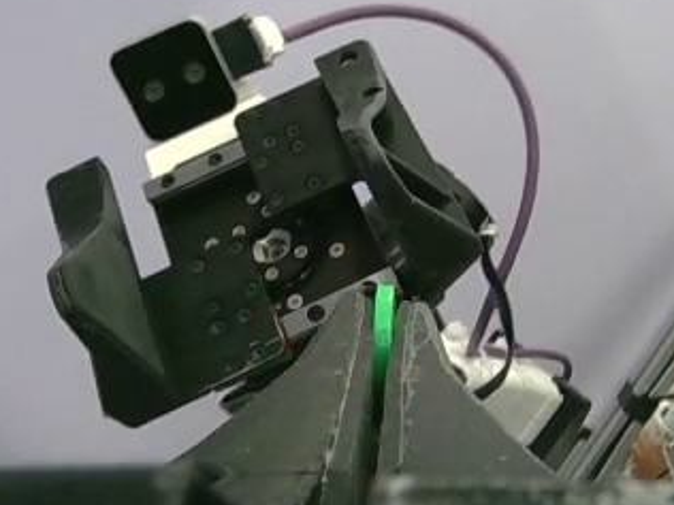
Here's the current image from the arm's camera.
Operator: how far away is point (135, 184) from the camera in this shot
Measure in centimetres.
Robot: about 83.8 cm
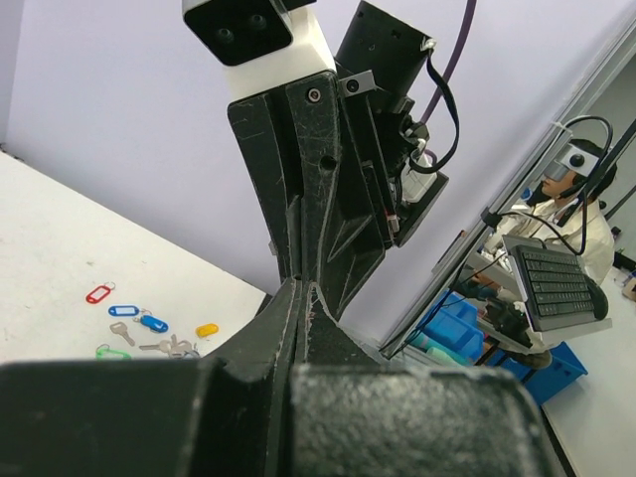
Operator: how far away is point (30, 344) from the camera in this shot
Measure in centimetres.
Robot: about 54.1 cm
